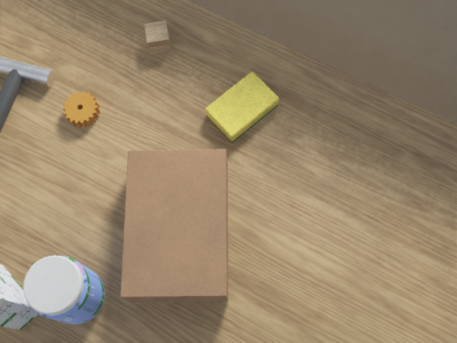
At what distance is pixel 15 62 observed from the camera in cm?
93.9

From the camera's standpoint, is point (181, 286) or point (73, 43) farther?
point (73, 43)

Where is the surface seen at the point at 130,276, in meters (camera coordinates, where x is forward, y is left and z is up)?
(0.789, 0.130, -0.139)

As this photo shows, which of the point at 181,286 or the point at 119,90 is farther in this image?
the point at 119,90

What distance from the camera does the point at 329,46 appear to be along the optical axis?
3.682 ft

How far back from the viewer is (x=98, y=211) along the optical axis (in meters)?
0.88

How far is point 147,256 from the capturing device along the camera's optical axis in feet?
2.62

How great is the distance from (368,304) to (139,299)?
31.5cm

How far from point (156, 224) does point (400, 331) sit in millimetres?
364

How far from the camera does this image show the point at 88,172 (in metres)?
0.90

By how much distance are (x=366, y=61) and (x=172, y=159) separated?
1.521 feet

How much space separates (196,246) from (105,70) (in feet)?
1.13

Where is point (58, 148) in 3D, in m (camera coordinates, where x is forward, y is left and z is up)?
(0.916, 0.262, 0.036)

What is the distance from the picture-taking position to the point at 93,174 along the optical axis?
2.954 ft

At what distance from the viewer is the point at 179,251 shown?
79.7 centimetres

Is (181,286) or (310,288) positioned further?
(310,288)

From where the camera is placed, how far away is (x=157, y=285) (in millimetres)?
784
